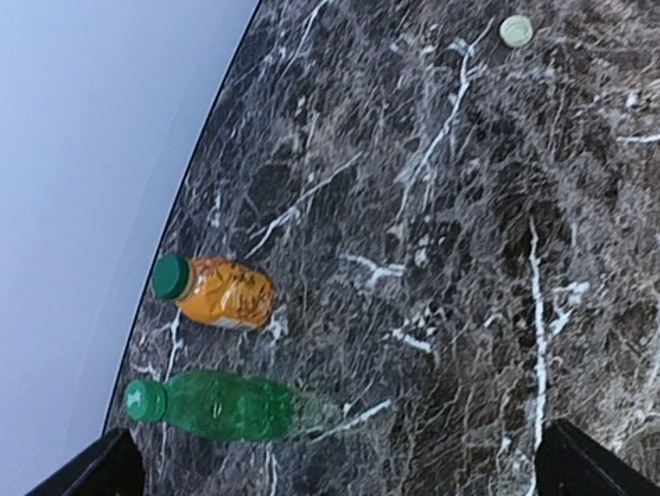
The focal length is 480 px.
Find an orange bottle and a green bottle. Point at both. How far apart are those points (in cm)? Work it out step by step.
Orange bottle: at (215, 294), depth ≈ 41.2 cm
Green bottle: at (209, 404), depth ≈ 33.3 cm
Difference in the image plane ≈ 7.2 cm
Depth difference = 41.2 - 33.3 = 7.9 cm
Distance = √(difference in the image plane² + depth difference²) = √(7.2² + 7.9²) = 10.7 cm
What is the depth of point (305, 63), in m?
0.585
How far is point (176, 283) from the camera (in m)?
0.387
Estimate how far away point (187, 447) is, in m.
0.464
